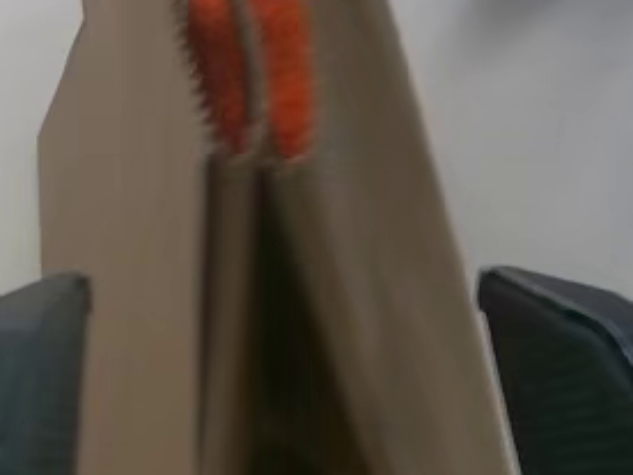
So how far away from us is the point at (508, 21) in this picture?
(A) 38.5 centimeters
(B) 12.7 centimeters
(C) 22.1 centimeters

A

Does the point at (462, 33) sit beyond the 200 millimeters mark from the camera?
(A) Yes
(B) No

A

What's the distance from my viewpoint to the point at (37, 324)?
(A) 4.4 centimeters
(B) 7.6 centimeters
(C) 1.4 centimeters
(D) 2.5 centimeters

B

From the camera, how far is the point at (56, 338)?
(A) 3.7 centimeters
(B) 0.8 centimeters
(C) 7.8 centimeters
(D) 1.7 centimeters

C

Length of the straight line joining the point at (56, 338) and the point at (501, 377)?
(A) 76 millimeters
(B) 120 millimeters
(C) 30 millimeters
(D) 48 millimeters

D

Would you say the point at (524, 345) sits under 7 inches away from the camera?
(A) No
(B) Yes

B

